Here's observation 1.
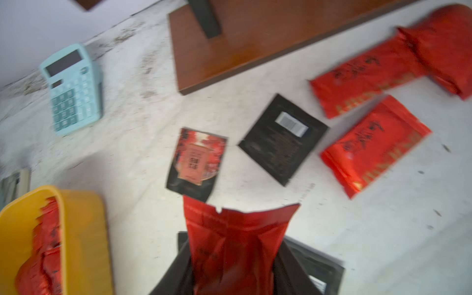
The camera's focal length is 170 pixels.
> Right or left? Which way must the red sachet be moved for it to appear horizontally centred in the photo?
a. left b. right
a.
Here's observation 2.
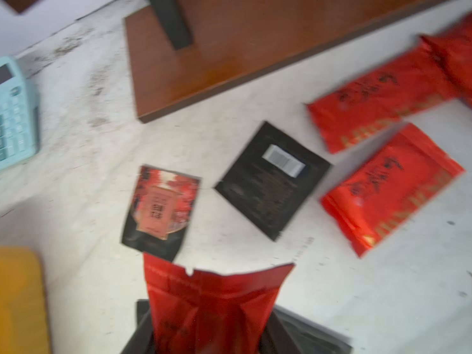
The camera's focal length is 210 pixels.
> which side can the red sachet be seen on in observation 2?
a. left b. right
b.
